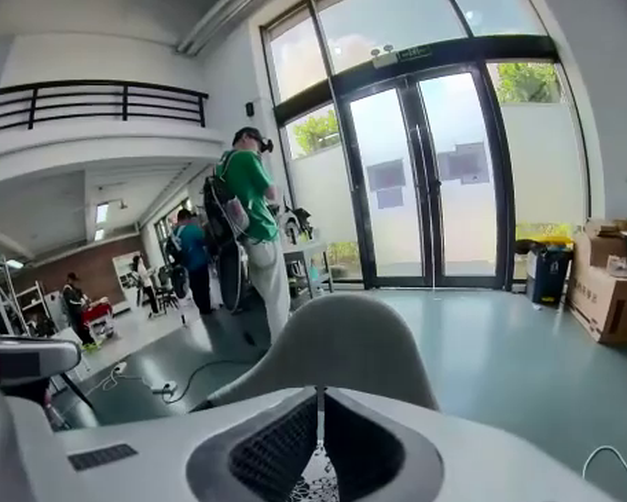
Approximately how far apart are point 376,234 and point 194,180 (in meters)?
3.34

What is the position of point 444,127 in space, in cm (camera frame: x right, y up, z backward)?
(125.5, 127.0, -172.6)

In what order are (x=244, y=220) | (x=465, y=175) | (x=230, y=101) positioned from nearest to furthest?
(x=244, y=220), (x=465, y=175), (x=230, y=101)

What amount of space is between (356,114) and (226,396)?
269.3 cm

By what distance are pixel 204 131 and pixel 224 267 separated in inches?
98.57

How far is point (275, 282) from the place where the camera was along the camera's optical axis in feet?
4.54

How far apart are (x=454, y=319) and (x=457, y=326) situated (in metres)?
0.11

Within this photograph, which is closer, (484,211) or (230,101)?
(484,211)

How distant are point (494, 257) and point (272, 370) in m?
2.31

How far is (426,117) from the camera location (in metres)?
1.79

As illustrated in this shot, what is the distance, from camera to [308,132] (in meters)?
2.54

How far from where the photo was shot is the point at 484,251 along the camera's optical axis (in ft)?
5.67

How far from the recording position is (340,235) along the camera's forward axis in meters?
2.60

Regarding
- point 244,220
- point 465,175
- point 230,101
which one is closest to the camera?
point 244,220

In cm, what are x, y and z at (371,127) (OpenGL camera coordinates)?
(61.8, 138.2, -212.5)

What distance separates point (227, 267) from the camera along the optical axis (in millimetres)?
1265

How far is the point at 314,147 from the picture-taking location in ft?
8.36

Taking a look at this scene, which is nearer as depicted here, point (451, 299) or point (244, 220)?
point (244, 220)

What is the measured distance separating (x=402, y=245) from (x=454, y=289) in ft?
2.47

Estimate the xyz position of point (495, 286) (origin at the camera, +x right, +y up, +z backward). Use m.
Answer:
(1.864, -0.300, -1.666)

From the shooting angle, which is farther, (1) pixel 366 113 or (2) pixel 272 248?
(1) pixel 366 113

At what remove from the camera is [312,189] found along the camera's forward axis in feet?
8.79

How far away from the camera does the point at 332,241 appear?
8.802 ft
